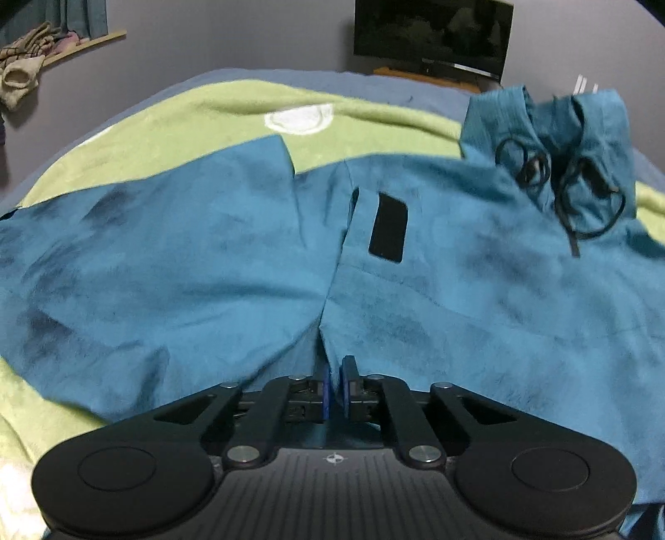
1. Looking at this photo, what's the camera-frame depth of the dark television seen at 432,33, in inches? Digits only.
46.0
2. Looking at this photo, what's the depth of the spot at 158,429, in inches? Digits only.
2.5
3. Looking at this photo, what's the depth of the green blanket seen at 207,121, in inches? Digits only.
17.4
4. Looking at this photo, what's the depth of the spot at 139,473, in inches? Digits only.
1.8
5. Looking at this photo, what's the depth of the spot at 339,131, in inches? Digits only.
16.6
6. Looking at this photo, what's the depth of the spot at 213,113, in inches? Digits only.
18.4
